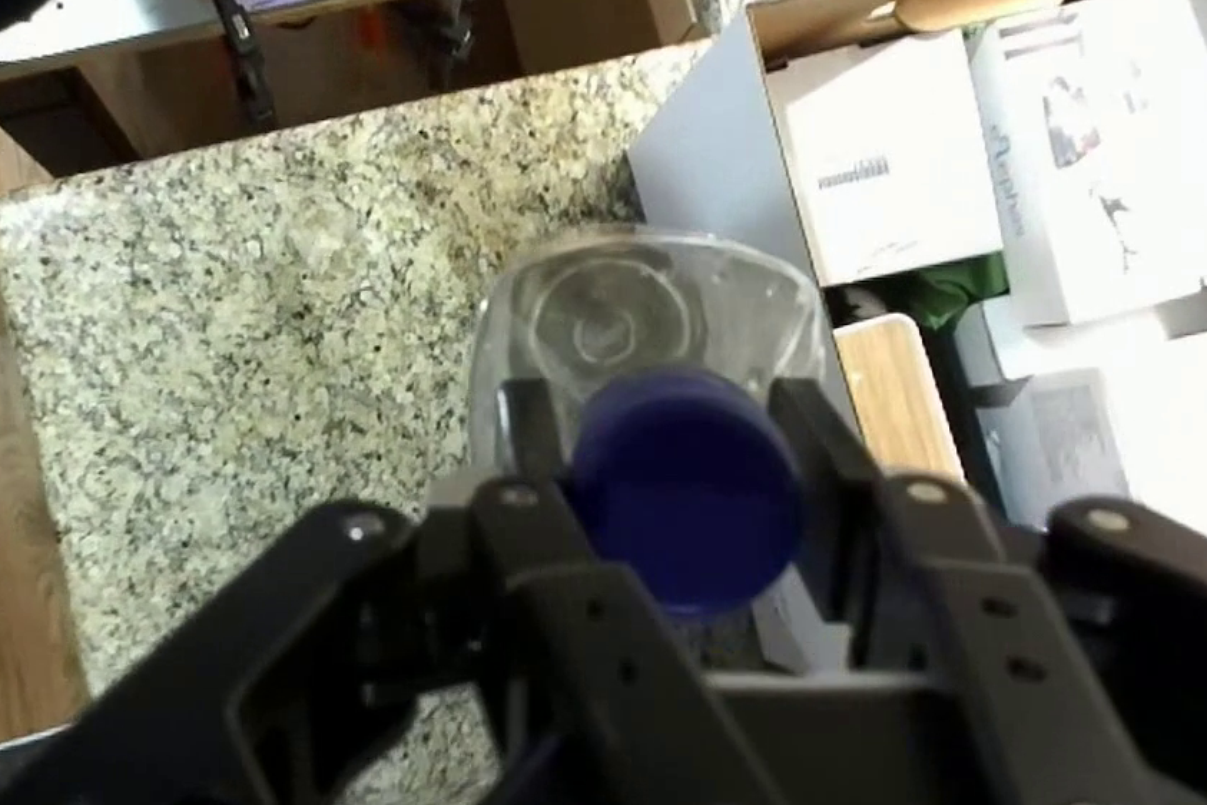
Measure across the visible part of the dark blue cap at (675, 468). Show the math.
Real span: about 3.6 cm
Opposite edges: (629, 377), (745, 604)
Span in pixels = sqrt((745 - 629)^2 + (604 - 377)^2) = 255 px
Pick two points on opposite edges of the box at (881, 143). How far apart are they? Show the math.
Real span: about 13.2 cm
Opposite edges: (861, 47), (908, 269)
Span in pixels = sqrt((908 - 861)^2 + (269 - 47)^2) = 227 px
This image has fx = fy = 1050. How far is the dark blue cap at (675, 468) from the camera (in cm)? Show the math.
Distance = focal length * real span / span in pixels = 1050 * 3.6 / 255 = 14.8 cm
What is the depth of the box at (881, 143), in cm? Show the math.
Distance = focal length * real span / span in pixels = 1050 * 13.2 / 227 = 61.1 cm
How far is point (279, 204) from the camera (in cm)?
75.5
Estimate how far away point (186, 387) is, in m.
0.73
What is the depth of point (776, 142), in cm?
53.8
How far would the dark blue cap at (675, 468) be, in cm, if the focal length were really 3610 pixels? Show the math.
Distance = focal length * real span / span in pixels = 3610 * 3.6 / 255 = 51.0 cm
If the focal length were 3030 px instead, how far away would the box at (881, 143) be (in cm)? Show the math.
Distance = focal length * real span / span in pixels = 3030 * 13.2 / 227 = 176.2 cm
